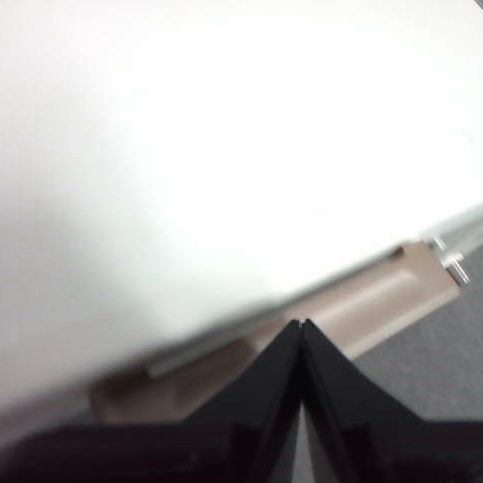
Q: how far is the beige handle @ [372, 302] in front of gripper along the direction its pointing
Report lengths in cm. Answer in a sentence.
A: Looking down the gripper's axis, the fingertips are behind the beige handle @ [372, 302] by 4.9 centimeters.
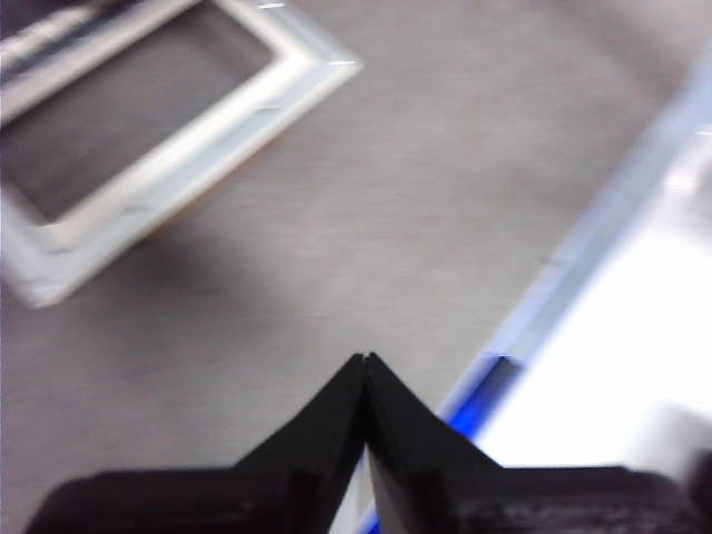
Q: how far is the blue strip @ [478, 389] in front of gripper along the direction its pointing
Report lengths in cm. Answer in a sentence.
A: Looking down the gripper's axis, the fingertips are behind the blue strip @ [478, 389] by 21.1 centimeters.
